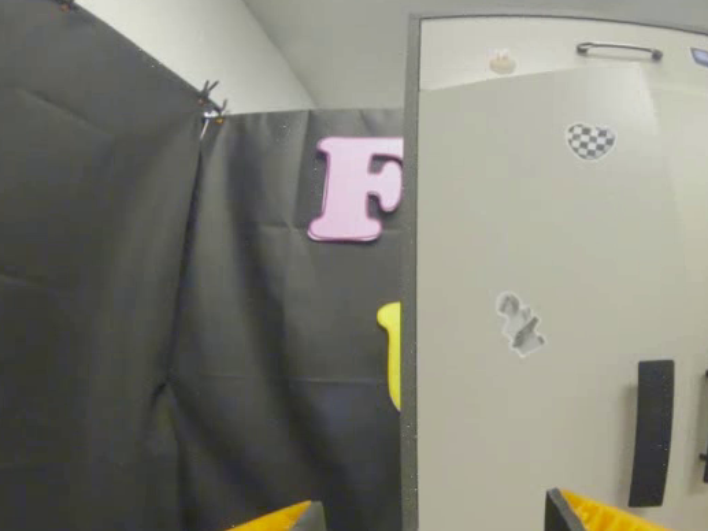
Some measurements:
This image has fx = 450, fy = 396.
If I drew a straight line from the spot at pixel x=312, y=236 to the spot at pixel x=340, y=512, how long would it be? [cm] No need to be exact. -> 81 centimetres
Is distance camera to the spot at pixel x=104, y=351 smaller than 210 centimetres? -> yes
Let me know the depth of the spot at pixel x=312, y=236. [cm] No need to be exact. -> 115 centimetres
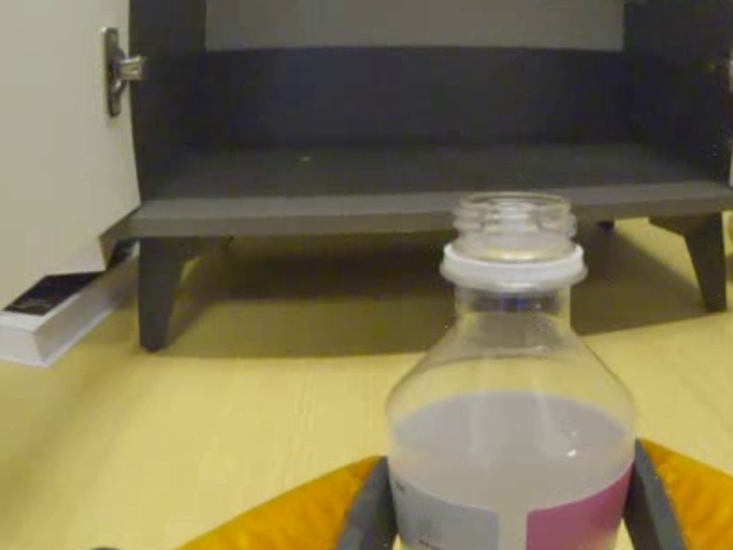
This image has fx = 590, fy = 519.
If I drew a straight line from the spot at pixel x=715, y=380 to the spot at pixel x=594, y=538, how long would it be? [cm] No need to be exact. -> 36 centimetres
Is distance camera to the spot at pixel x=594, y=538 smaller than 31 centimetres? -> yes
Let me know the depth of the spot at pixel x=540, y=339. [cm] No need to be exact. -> 12 centimetres
